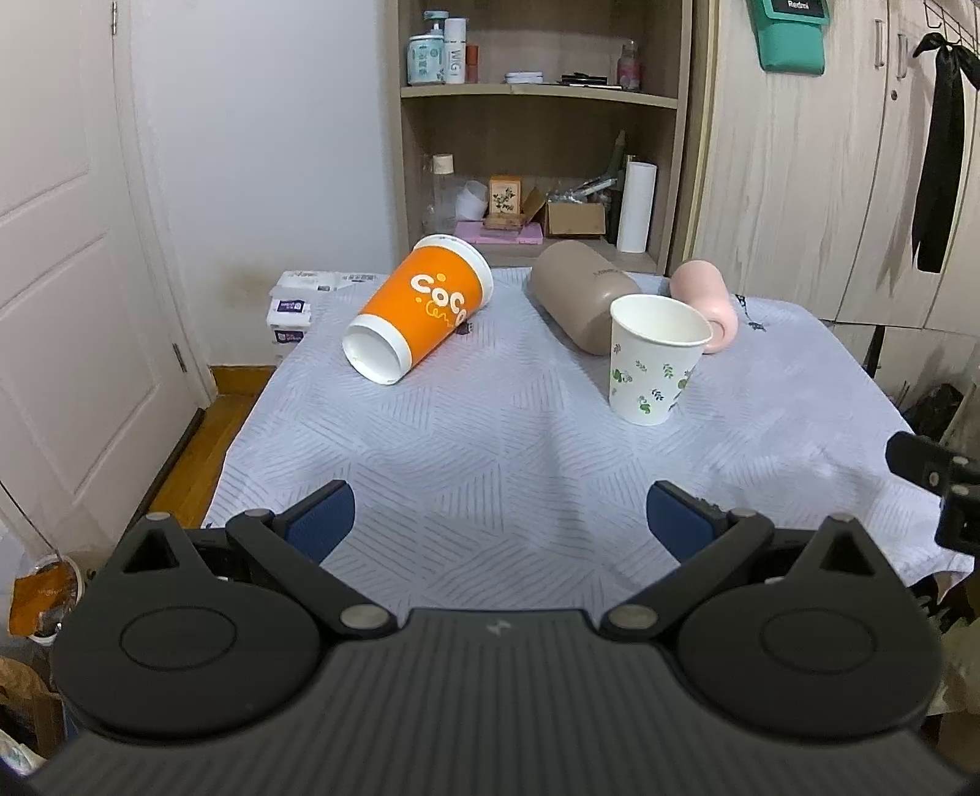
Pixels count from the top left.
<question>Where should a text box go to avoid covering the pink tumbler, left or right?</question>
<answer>left</answer>
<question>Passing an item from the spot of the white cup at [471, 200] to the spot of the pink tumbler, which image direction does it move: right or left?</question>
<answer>right</answer>
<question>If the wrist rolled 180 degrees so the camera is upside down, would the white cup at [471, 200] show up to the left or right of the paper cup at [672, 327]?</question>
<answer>right</answer>
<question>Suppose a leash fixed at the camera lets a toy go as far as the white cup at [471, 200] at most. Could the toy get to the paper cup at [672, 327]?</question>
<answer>yes</answer>
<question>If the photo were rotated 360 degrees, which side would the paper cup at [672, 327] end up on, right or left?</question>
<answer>right</answer>
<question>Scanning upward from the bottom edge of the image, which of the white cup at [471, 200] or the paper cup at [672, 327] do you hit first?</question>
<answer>the paper cup</answer>
